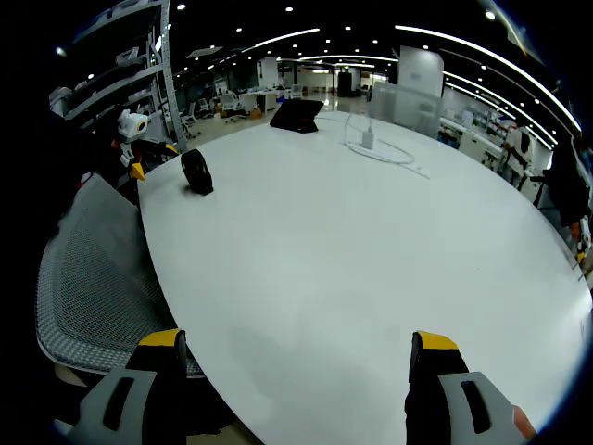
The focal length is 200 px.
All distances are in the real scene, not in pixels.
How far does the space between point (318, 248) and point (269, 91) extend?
4.449 metres

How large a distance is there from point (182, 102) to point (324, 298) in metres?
5.638

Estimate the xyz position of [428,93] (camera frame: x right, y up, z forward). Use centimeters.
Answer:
(77.5, 84.0, 73.1)

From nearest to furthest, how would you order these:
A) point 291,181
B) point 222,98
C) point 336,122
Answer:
1. point 291,181
2. point 336,122
3. point 222,98

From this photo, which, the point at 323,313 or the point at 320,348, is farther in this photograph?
the point at 323,313

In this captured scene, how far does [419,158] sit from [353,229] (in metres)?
0.441

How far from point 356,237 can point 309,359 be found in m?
0.176

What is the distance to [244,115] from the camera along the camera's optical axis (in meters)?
3.481

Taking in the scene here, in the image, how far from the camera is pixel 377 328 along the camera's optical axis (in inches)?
7.02

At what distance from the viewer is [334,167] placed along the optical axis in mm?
428

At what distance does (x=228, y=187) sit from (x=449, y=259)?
0.427m

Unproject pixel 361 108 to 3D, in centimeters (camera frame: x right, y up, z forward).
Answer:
(154.8, 303.3, 382.7)

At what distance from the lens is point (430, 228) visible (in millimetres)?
281

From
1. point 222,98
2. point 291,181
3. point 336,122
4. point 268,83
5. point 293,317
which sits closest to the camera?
point 293,317

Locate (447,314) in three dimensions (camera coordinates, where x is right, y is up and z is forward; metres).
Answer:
(0.184, -0.098, 0.175)

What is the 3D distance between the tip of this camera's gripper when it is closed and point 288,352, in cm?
6.7

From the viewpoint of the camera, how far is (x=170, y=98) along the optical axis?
74.9cm

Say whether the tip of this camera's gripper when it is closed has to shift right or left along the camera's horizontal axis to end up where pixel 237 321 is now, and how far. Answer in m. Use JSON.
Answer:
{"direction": "left", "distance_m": 0.068}

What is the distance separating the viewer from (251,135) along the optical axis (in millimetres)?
646

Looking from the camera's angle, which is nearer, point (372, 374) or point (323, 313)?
point (372, 374)

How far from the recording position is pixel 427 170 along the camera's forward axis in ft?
1.455

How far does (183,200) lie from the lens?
367 mm

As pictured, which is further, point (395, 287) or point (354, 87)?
point (354, 87)

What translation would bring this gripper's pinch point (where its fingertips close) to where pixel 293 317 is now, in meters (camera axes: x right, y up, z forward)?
(-0.008, -0.025, 0.069)

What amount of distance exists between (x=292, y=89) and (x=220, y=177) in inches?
192.82

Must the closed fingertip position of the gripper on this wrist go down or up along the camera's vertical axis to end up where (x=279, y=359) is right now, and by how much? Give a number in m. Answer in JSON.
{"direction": "down", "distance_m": 0.057}

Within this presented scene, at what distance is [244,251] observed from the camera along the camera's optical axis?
0.858ft
